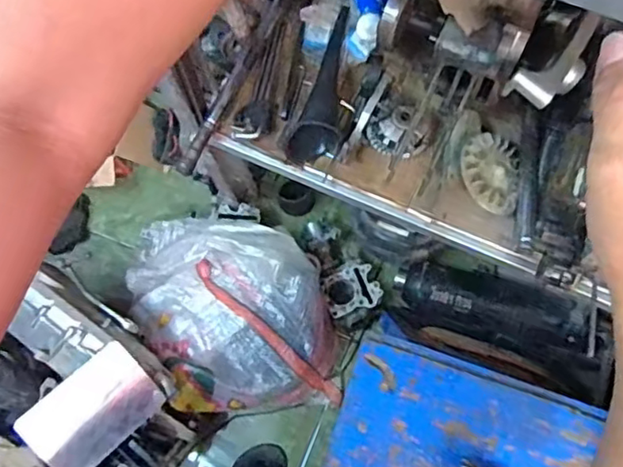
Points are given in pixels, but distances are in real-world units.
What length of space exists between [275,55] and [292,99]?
0.283 ft

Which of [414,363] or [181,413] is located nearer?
[414,363]

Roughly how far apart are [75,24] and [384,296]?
3.804 ft

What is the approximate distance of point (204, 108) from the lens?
3.133ft

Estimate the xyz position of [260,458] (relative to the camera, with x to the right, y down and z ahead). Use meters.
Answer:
(-0.110, 0.484, 1.290)

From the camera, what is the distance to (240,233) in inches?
45.54

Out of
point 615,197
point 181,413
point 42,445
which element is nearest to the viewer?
point 615,197

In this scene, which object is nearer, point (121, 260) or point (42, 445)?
point (42, 445)

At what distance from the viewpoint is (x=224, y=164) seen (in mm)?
1340

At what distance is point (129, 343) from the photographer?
1.06 metres

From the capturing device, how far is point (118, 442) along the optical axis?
3.335 feet

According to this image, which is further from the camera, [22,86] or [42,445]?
[42,445]

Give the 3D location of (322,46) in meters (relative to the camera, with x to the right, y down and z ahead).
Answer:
(0.017, -0.298, 0.956)

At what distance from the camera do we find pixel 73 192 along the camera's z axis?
23.9 centimetres

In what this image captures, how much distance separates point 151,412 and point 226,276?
1.009 feet

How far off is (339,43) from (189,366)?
2.131ft

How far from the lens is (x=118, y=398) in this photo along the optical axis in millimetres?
1009

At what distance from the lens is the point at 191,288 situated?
122.7 centimetres

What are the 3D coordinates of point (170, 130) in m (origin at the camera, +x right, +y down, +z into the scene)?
(-0.335, -0.245, 1.435)

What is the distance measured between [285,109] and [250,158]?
0.10 m

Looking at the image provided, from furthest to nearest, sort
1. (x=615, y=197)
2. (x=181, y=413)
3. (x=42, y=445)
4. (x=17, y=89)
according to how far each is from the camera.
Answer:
(x=181, y=413), (x=42, y=445), (x=615, y=197), (x=17, y=89)

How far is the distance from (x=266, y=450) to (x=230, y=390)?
20.7 cm

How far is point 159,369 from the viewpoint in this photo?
1066mm
